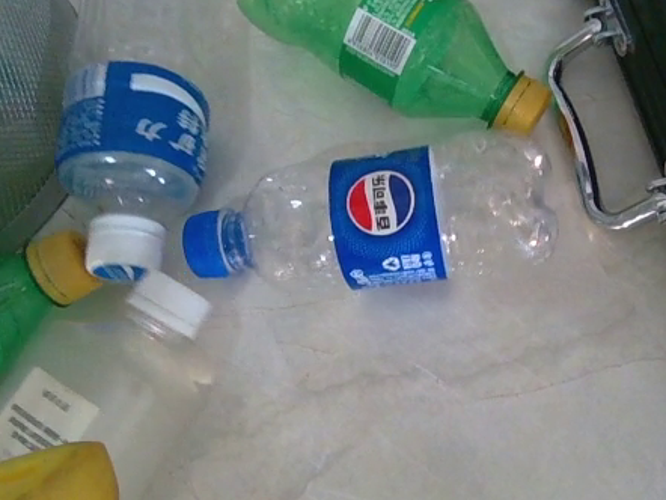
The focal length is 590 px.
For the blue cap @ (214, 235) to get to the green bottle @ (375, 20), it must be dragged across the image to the right.
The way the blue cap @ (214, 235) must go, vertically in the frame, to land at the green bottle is up.
